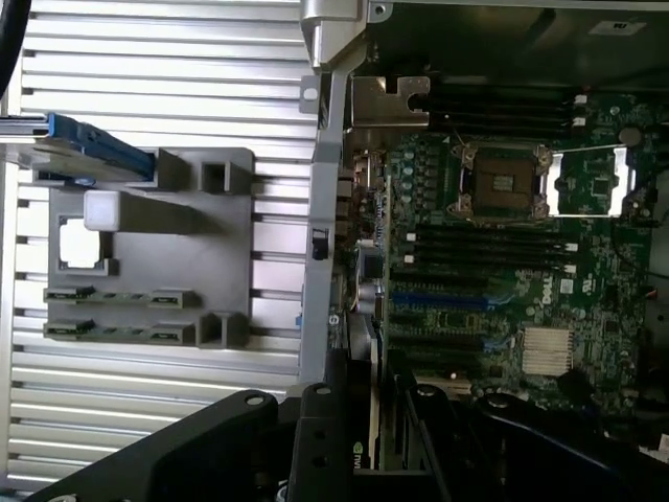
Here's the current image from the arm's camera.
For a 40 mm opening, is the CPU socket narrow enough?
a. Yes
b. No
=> b
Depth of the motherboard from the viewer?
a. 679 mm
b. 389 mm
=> b
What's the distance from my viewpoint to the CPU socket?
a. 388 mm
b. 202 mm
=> a
